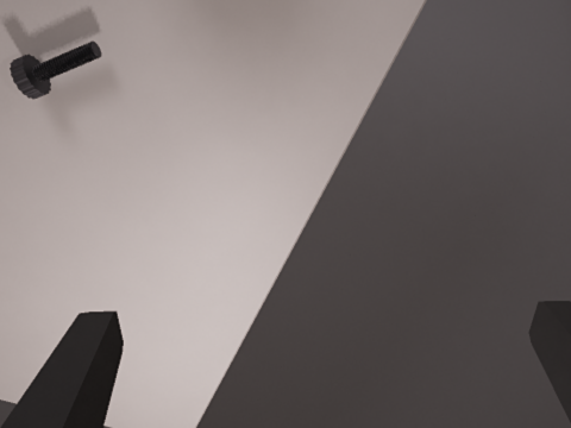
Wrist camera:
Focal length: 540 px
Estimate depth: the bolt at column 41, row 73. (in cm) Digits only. 36.5
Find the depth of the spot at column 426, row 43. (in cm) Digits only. 108.1
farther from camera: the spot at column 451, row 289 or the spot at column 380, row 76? spot at column 451, row 289
